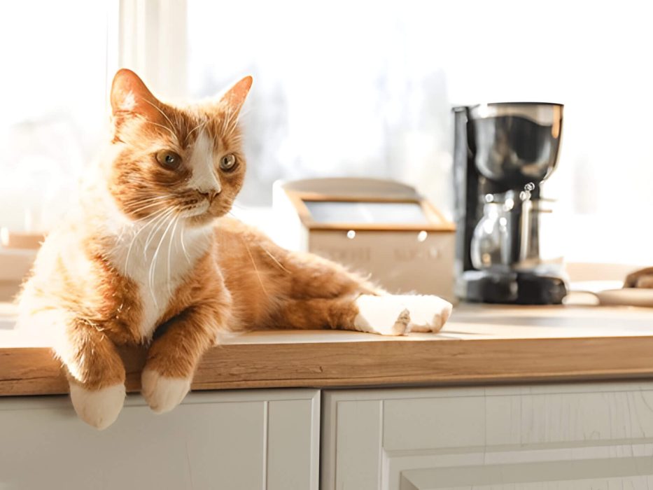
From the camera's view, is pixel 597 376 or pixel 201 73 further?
pixel 201 73

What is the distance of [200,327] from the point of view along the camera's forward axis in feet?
2.97

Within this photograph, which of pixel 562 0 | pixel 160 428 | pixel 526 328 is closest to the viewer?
pixel 160 428

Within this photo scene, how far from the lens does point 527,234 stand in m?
1.58

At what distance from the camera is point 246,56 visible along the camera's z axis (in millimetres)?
1616

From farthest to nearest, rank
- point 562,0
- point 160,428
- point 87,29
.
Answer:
point 562,0, point 87,29, point 160,428

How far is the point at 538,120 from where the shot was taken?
1.51 meters

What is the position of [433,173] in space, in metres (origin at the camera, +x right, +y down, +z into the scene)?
(0.22, -0.15, 1.75)

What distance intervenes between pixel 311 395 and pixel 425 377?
0.14 metres

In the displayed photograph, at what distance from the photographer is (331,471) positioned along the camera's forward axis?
96 cm

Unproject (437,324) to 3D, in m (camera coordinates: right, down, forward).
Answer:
(0.14, 0.10, 1.04)

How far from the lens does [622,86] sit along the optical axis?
1819mm

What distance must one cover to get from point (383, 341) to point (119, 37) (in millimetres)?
876

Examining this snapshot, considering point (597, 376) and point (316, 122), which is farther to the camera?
point (316, 122)

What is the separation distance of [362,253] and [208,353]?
0.59 metres

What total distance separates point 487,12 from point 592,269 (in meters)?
0.58

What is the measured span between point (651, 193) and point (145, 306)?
4.25ft

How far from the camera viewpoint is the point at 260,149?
5.37ft

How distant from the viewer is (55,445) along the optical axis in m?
0.86

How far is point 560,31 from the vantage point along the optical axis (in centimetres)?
180

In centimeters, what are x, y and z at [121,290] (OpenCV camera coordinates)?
(-22, 5, 89)

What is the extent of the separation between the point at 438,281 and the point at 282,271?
14.8 inches
